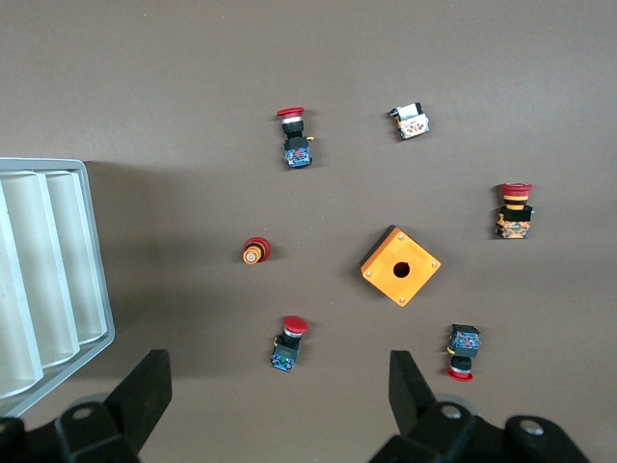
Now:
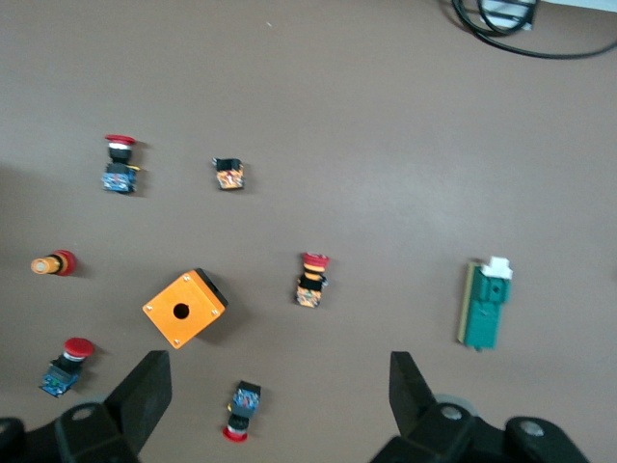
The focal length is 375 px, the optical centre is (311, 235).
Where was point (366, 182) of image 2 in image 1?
[555, 94]
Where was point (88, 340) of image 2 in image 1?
[298, 315]
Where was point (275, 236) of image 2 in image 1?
[464, 175]
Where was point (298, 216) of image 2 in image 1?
[485, 148]
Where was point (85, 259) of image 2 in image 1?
[278, 242]
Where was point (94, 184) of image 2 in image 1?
[270, 166]
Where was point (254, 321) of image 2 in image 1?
[457, 265]
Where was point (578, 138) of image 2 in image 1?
out of view
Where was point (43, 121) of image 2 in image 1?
[206, 114]
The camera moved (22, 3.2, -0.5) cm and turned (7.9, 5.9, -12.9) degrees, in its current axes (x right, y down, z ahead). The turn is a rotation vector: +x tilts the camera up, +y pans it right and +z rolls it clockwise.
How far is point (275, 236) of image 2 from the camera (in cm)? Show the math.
Match in image 1: (464, 175)
Lens distortion: small
Without the rotation = (464, 175) rotated by (-7.9, -5.9, 12.9) degrees = (423, 258)
Disparity in x = 423 - 275 = 148 px
Pixels from centre = 423 - 311 = 112 px
Depth = (focal length * move right - pixels from centre * move ahead) / disparity = (375 * 22 - 112 * (-0.5)) / 148 = (8250 - (-56)) / 148 = 8306 / 148 = 56.1 cm
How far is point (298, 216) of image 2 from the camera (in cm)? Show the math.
Match in image 1: (485, 148)
Lens distortion: small
Without the rotation = (485, 148) rotated by (-7.9, -5.9, 12.9) degrees = (446, 237)
Disparity in x = 446 - 298 = 148 px
Pixels from centre = 446 - 311 = 135 px
Depth = (focal length * move right - pixels from centre * move ahead) / disparity = (375 * 22 - 135 * (-0.5)) / 148 = (8250 - (-67.5)) / 148 = 8317.5 / 148 = 56.2 cm
